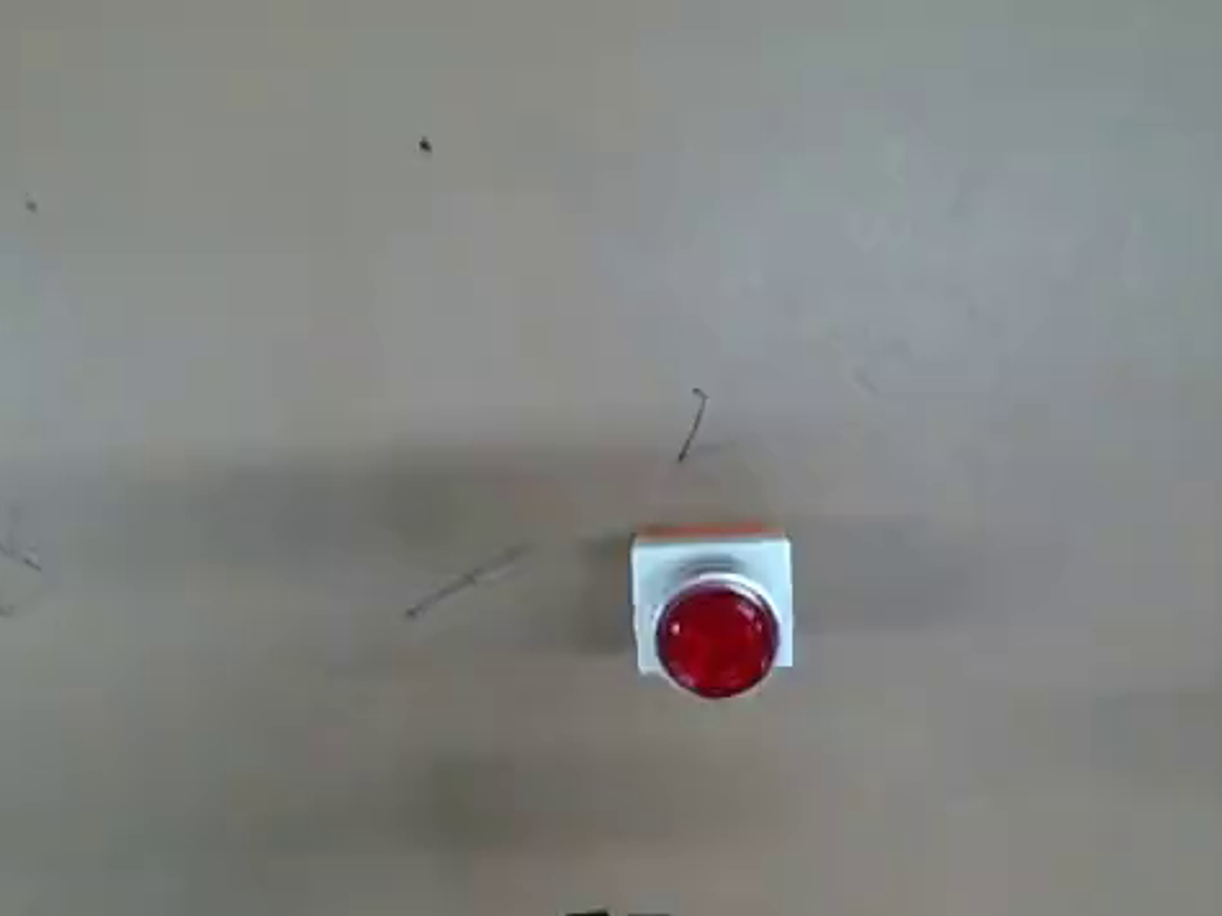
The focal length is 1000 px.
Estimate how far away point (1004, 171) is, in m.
0.25
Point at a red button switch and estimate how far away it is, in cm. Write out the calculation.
Location: (716, 629)
Edge pixels: (657, 641), (778, 641)
Span in pixels = 778 − 657 = 121 px
Real span ≈ 2.4 cm
Distance from the camera = focal length × real span / span in pixels = 1000 × 2.4 / 121 = 19.8 cm
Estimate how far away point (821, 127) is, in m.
0.25
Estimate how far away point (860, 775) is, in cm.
28.8
